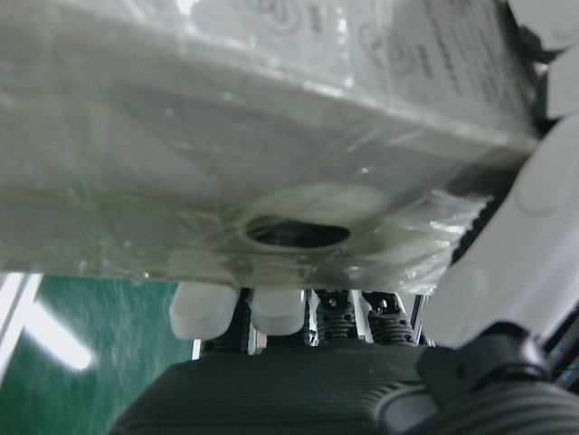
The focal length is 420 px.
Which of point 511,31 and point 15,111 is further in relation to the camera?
point 511,31

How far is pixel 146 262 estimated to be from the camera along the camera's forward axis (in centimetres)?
10.8

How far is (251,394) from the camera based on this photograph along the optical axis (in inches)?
3.56

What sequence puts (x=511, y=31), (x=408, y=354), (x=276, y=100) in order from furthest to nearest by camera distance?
(x=408, y=354), (x=511, y=31), (x=276, y=100)

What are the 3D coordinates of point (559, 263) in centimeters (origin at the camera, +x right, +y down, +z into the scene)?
(4.0, 0.6, 6.2)

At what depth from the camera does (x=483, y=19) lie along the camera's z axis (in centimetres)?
8.0

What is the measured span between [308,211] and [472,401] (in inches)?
1.78

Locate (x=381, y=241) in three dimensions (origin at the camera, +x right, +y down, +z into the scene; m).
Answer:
(0.023, 0.005, 0.106)

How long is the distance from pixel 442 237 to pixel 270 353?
5.2 cm

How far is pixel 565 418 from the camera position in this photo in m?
0.061

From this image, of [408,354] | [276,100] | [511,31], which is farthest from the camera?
[408,354]

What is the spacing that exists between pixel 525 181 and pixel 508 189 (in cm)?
1.3

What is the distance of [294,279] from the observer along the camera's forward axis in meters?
0.125

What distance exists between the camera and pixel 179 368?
0.102 m

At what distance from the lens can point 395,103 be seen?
0.064 m

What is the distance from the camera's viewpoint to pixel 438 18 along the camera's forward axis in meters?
0.075

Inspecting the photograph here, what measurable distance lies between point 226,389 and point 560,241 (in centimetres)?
7.1

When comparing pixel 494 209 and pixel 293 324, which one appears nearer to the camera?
pixel 494 209

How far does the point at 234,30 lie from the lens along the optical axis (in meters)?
0.057

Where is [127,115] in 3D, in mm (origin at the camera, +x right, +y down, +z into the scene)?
(-24, -16, 63)

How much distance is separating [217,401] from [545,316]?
0.064 meters

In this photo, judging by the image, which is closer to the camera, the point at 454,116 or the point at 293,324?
the point at 454,116

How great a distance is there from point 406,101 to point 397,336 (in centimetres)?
9.7
